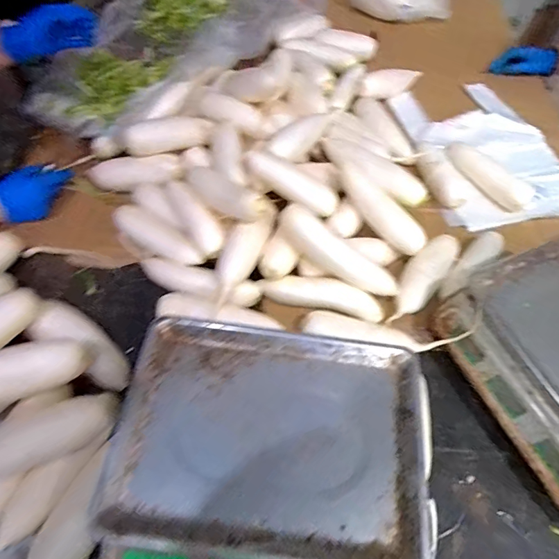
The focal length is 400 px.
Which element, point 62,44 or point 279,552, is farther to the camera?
point 62,44

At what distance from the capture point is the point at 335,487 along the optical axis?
42.8 centimetres

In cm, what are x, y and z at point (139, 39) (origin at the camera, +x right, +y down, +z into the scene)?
(-29.6, -50.9, 84.9)

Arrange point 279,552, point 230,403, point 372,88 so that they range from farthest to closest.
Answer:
point 372,88
point 230,403
point 279,552

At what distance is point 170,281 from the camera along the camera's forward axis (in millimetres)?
593

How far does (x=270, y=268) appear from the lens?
610mm

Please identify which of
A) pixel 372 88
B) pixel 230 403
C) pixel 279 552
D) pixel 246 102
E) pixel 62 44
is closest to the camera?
pixel 279 552

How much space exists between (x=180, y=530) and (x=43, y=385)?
22.0 centimetres

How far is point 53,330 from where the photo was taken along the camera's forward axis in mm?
494

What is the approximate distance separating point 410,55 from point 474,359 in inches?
33.39

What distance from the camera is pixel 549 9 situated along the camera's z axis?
158.6 centimetres

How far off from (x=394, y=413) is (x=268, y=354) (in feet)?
0.54

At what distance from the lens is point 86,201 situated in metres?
0.65

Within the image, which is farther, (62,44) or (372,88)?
(372,88)

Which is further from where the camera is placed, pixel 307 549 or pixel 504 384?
pixel 504 384

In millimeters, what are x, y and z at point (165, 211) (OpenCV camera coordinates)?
(-189, -112, 664)

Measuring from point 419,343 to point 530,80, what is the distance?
2.721ft

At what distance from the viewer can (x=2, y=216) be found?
0.54 metres

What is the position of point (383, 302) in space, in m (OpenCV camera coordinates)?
(0.173, 0.038, 0.667)

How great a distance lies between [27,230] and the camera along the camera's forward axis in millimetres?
573

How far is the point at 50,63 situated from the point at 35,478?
0.48 metres

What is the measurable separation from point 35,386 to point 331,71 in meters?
0.78

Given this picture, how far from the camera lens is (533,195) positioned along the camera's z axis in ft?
2.58
